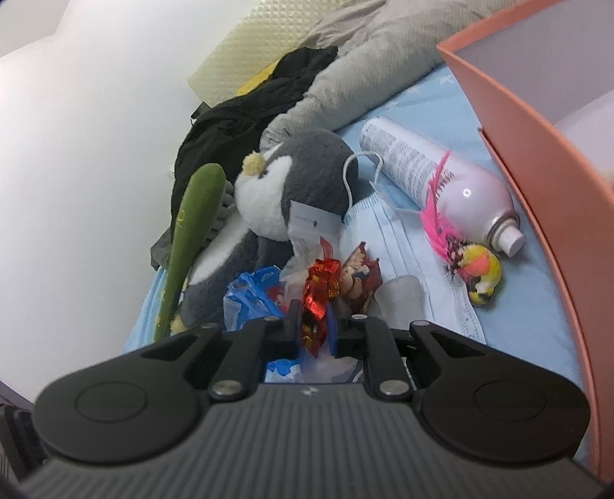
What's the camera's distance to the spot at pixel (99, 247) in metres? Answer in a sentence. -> The spot at pixel (99, 247) has a depth from the camera of 1.289m.
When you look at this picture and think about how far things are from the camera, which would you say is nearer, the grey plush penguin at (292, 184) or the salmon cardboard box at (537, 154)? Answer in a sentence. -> Of the salmon cardboard box at (537, 154) and the grey plush penguin at (292, 184), the one nearer the lens is the salmon cardboard box.
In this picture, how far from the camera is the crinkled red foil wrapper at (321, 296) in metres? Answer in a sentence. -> As far as I can tell, the crinkled red foil wrapper at (321, 296) is 0.144m from the camera.
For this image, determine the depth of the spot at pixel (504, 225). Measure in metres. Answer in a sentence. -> From the lens, the spot at pixel (504, 225) is about 0.148m away.
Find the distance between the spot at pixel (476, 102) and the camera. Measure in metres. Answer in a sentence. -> The estimated depth of the spot at pixel (476, 102) from the camera is 0.159m.
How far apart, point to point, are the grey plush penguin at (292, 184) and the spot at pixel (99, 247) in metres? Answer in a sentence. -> The straight-line distance between the grey plush penguin at (292, 184) and the spot at pixel (99, 247) is 1.553m.
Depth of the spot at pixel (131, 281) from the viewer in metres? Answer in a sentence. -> Looking through the camera, the spot at pixel (131, 281) is about 1.412m away.
